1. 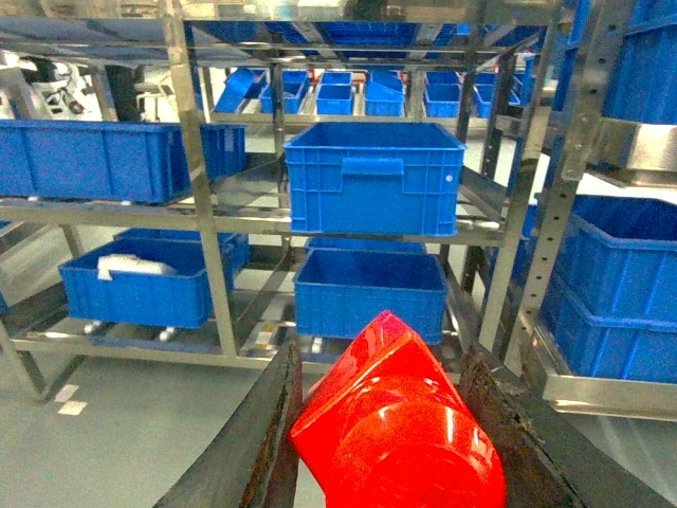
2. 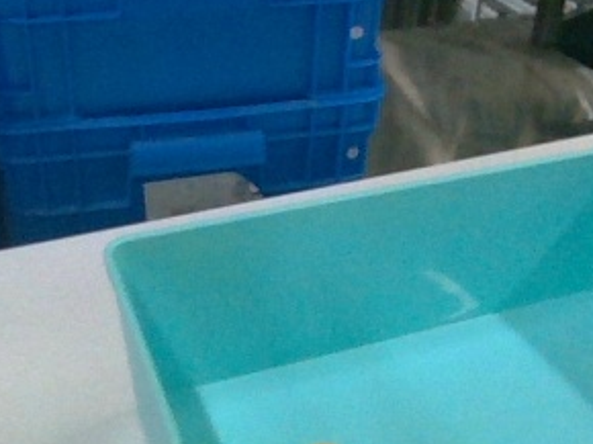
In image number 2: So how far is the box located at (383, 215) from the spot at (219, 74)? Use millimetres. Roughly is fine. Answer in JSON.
{"answer_mm": 239}
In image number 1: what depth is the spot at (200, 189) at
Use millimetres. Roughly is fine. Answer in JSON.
{"answer_mm": 902}
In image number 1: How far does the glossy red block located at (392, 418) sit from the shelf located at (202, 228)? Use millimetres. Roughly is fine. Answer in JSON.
{"answer_mm": 944}
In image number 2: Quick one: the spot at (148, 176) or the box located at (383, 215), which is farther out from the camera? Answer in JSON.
{"answer": "spot at (148, 176)"}
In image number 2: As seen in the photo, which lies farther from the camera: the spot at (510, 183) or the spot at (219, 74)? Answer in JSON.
{"answer": "spot at (219, 74)"}
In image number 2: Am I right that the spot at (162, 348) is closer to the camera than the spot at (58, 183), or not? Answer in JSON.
{"answer": true}
